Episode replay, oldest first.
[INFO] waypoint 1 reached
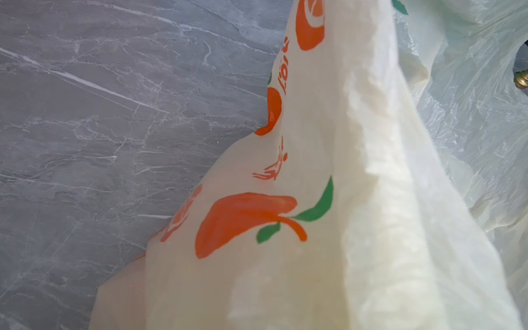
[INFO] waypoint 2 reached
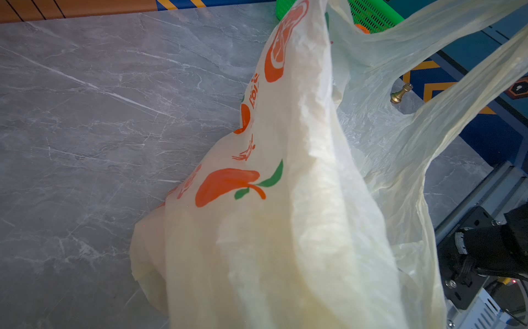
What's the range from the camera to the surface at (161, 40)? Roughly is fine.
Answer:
roughly 17 inches
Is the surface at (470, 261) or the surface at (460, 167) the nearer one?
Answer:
the surface at (470, 261)
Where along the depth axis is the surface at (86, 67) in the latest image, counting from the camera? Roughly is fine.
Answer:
roughly 14 inches
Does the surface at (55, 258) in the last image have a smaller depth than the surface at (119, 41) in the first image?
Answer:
yep
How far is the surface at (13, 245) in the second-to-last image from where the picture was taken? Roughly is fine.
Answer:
roughly 11 inches
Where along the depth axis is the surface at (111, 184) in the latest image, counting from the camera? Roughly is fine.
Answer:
roughly 11 inches
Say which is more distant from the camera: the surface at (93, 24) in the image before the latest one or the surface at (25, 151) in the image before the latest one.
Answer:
the surface at (93, 24) in the image before the latest one
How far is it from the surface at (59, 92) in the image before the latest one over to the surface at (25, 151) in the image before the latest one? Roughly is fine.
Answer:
roughly 3 inches
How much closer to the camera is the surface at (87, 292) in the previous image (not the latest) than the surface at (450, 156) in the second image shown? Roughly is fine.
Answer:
6 inches
